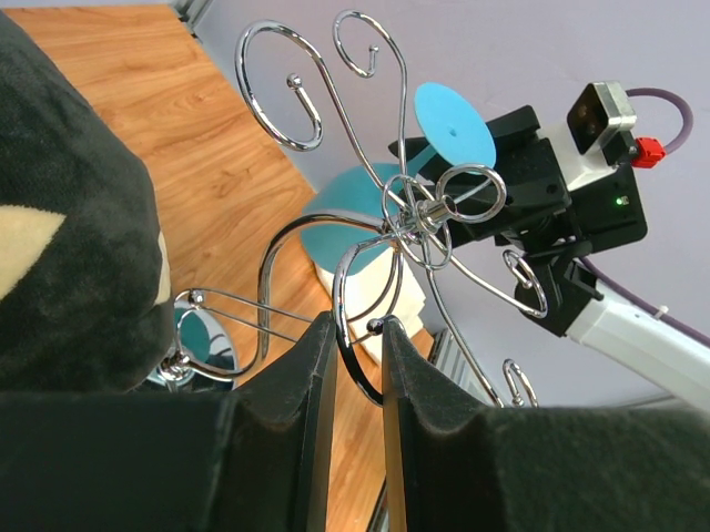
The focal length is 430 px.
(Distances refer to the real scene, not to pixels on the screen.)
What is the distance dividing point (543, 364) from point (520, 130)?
60.8cm

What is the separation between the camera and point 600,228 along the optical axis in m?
0.379

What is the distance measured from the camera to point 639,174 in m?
0.602

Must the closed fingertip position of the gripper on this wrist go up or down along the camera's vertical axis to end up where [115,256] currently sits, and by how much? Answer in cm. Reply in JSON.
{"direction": "up", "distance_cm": 2.6}

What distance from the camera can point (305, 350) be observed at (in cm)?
10.5

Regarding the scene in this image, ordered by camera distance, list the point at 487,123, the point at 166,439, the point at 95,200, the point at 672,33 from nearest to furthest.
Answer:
the point at 166,439 → the point at 95,200 → the point at 487,123 → the point at 672,33

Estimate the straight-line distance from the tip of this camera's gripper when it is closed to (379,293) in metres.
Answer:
0.554

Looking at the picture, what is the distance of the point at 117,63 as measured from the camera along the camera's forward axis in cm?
54.1

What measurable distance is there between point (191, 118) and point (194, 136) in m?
0.032

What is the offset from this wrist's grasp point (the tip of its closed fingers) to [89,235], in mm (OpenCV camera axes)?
(-145, -37, 80)

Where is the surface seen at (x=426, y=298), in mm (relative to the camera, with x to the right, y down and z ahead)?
(126, 56, 846)

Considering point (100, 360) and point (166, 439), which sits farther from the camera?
point (100, 360)

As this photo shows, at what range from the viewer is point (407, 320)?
0.735m

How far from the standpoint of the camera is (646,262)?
657mm

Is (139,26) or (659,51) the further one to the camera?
(139,26)

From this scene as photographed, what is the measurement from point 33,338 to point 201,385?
8.89 inches

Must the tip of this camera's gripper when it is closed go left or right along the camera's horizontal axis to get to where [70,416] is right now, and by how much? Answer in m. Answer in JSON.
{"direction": "left", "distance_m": 0.022}

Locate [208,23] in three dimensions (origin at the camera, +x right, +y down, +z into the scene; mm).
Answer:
(-260, -417, 725)

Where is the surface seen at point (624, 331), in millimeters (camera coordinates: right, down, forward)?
(245, 58, 401)

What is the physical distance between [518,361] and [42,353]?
79.1cm

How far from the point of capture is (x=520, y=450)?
0.032 m

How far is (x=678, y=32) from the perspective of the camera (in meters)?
0.512

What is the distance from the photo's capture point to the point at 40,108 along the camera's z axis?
0.208 meters

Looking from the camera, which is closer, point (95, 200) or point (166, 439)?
point (166, 439)

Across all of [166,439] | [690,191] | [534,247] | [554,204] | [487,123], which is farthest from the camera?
[690,191]

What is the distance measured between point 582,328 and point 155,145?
1.729ft

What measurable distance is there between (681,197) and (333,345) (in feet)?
2.199
